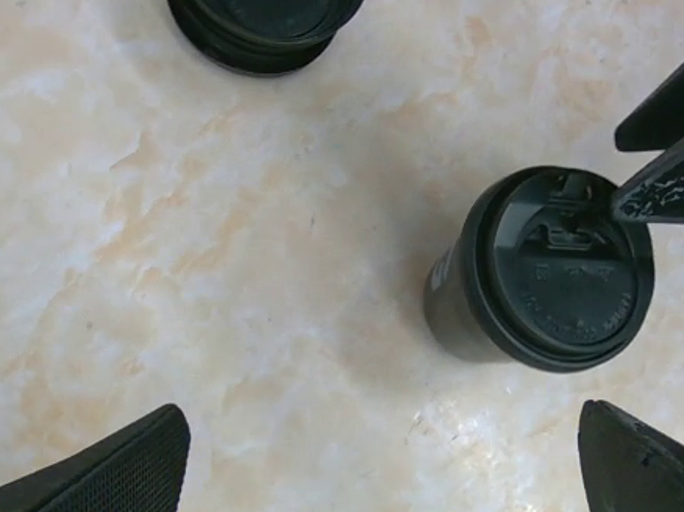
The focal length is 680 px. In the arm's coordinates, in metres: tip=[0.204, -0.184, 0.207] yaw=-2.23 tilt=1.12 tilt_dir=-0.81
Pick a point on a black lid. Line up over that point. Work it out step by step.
Black lid: at (258, 7)
Where the gripper would land: (271, 455)
Gap right in the picture ~ -0.020 m
Gap up in the picture ~ 0.206 m
Picture right, in the arm's axes = (cos(yaw), sin(yaw)) = (cos(-2.23), sin(-2.23)) = (-0.612, -0.790)
Picture up, in the arm's axes = (-sin(yaw), cos(yaw)) = (0.790, -0.612)
Move = gap right * picture right + gap up * picture up = -0.020 * (-0.612, -0.790) + 0.206 * (0.790, -0.612) = (0.175, -0.110) m
Target = tip + move = (0.204, -0.184) + (0.175, -0.110) = (0.379, -0.294) m
Length of the move = sqrt(0.175**2 + (-0.110)**2) = 0.207 m
Lined up before the move (within 0.02 m)? 0.207 >= 0.02, so no
